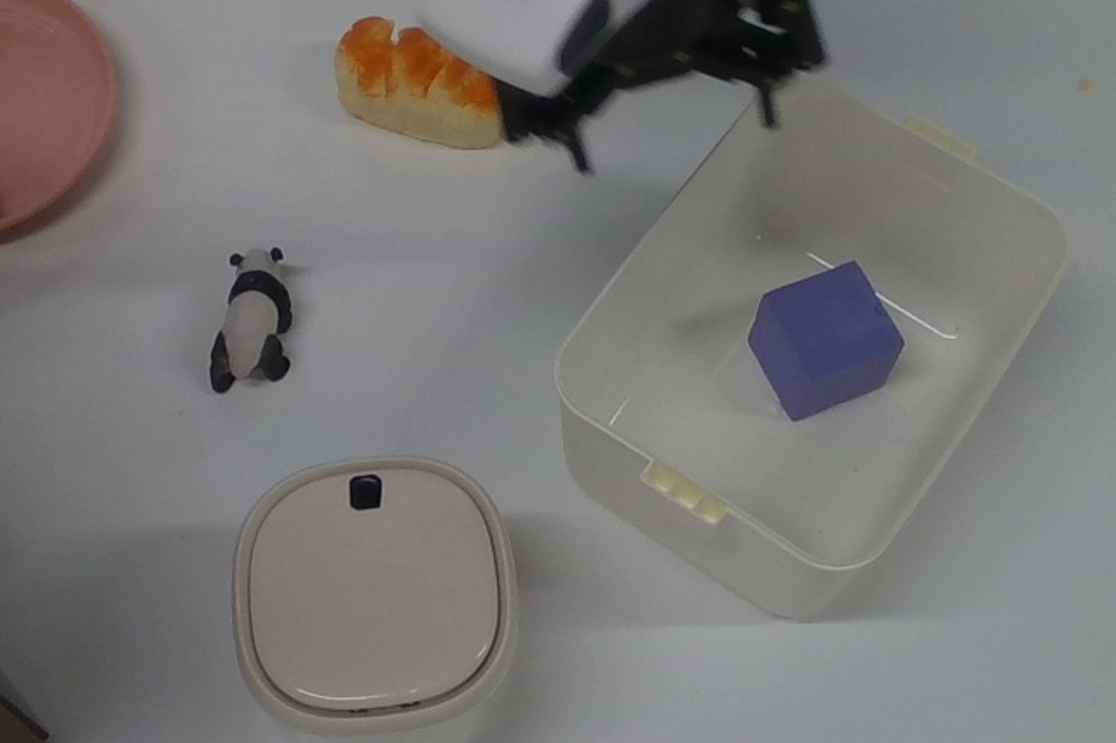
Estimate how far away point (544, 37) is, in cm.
56.7
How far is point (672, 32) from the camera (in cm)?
63.4
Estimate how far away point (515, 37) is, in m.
0.570
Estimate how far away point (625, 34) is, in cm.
62.9
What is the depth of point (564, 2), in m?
0.566
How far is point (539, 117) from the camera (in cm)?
72.7
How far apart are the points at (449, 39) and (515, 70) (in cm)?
3.2
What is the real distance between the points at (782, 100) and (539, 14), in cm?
21.0
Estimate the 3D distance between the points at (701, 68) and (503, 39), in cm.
14.8
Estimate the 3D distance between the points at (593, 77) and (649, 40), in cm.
6.3
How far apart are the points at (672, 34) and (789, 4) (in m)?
0.063
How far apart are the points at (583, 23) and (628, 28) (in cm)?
5.6
